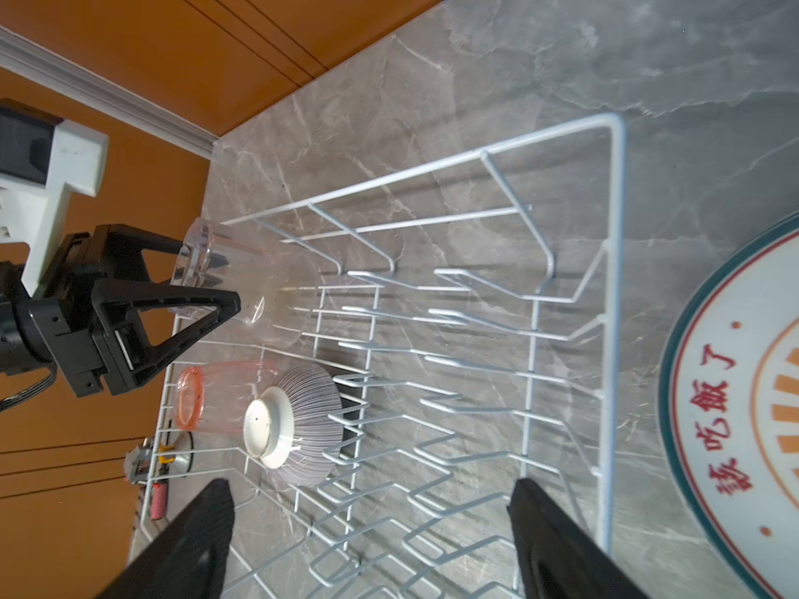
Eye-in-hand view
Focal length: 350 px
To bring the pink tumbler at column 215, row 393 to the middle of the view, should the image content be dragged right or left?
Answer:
right
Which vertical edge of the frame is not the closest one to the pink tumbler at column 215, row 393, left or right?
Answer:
right
